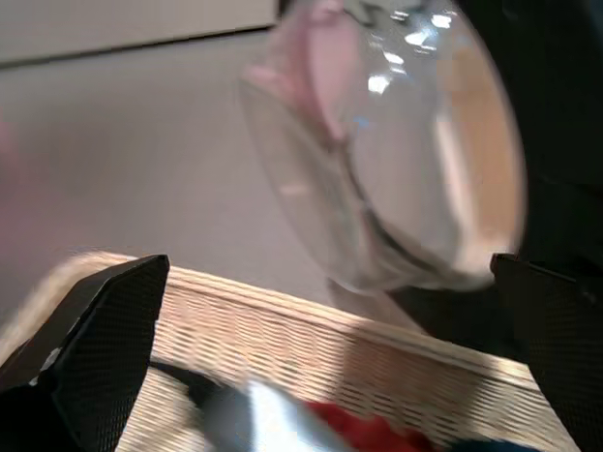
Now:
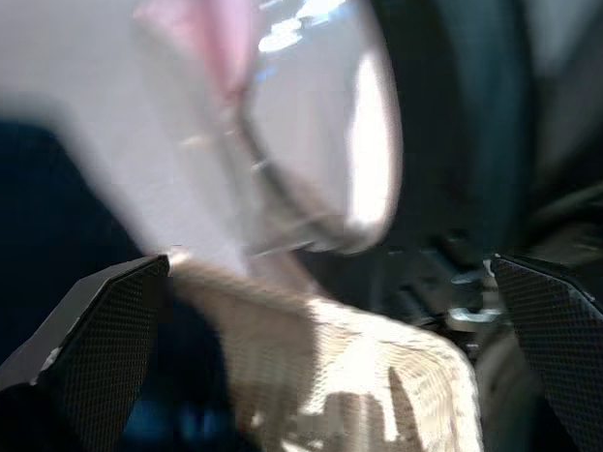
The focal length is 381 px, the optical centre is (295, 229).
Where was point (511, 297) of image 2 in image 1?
on the gripper
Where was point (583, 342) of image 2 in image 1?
on the gripper
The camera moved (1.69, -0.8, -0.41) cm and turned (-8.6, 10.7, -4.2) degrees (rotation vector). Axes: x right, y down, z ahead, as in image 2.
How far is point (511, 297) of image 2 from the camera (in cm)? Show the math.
Match in image 1: it moves with the camera, so can't triangulate
Depth by eye: about 9.8 cm
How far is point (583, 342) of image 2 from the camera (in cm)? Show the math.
Match in image 1: it moves with the camera, so can't triangulate
Depth by eye: about 7.4 cm
